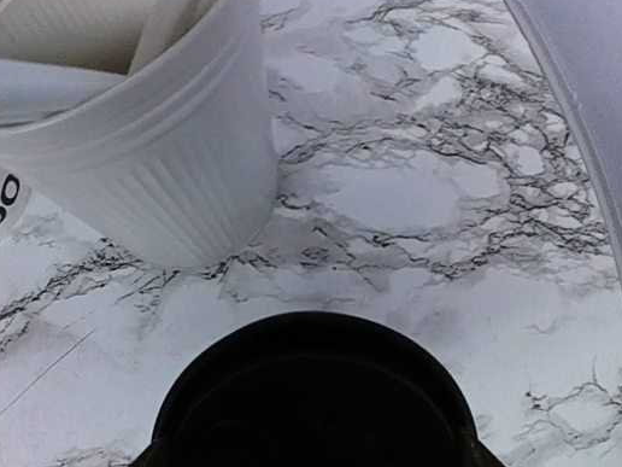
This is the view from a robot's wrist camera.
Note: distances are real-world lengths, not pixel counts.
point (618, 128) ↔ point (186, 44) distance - 33.9 cm
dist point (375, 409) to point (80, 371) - 19.0 cm
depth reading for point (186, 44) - 7.8 cm
